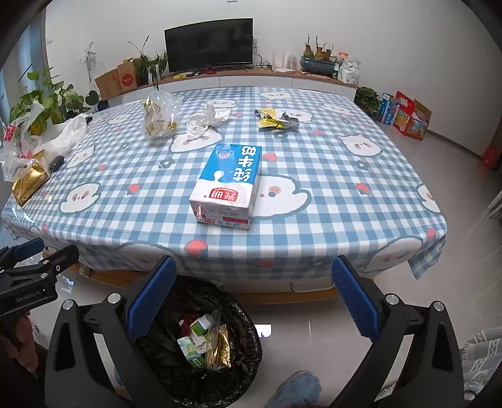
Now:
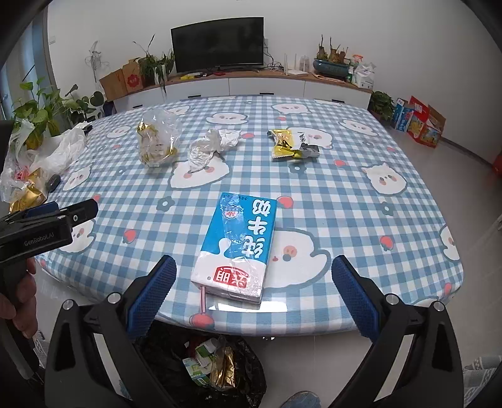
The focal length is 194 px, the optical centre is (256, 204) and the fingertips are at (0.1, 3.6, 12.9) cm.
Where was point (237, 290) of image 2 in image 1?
[229, 204]
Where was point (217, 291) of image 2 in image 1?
[211, 213]
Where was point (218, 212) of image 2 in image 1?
[214, 155]
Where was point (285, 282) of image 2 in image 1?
[271, 212]
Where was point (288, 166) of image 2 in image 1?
[272, 134]
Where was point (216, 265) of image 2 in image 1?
[211, 187]
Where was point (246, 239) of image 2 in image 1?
[236, 170]
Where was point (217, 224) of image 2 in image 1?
[213, 162]
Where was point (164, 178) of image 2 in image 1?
[165, 146]
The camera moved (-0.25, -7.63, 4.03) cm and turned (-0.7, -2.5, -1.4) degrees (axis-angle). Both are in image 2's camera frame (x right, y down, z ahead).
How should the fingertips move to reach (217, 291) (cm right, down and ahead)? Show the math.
In image 1: (211, 213)
Lens distortion: too large to triangulate
Depth by eye ~ 16.2 cm
Right of the camera ~ -3.5 cm
Down from the camera ~ 7.9 cm
From the fingertips = (right, down, depth) - fingertips = (-3.5, 7.9, 16.2) - (0.1, 3.6, 12.9) = (-3.6, 4.3, 3.3) cm
Is that point where the fingertips would close? no
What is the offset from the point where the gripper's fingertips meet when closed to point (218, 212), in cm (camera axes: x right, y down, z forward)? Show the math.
In image 1: (214, 155)
Lens distortion: small
With the camera's turn undone = (214, 155) rotated by (0.7, 2.5, 1.4) degrees = (224, 152)
Parallax in y = 152 - 212 = -60 px
Pixels from centre = 152 - 204 = -52 px
Depth = (focal length * move down - pixels from centre * move ahead) / parallax = (194 * (-7.63) - (-52) * 4.03) / (-60) = (-1480.22 - (-209.56)) / (-60) = -1270.66 / (-60) = 21.2 cm
Right of the camera = (x - centre x) * depth / focal length = (218 - 256) * 21.2 / 194 = -4.2 cm
Down from the camera = (y - centre y) * depth / focal length = (212 - 204) * 21.2 / 194 = 0.9 cm
From the fingertips = (right, down, depth) - fingertips = (-4.2, 0.9, 21.2) - (0.1, 3.6, 12.9) = (-4.3, -2.7, 8.3) cm
Is that point where the fingertips would close? no
